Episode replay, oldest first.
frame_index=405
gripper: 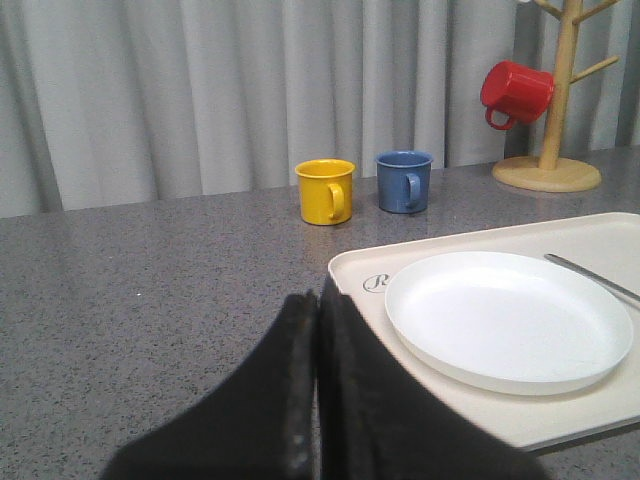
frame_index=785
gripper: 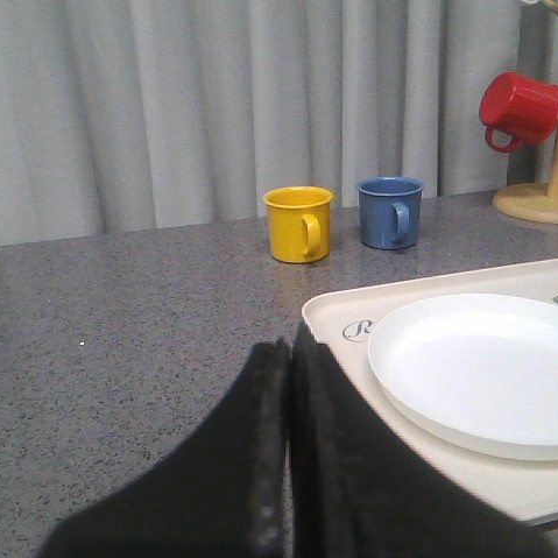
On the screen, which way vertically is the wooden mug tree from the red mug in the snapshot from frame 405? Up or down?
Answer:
down
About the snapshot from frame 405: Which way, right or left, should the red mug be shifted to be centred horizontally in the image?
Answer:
left
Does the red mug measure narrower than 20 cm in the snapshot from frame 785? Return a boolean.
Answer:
true
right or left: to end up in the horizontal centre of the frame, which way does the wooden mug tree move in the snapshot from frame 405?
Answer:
left
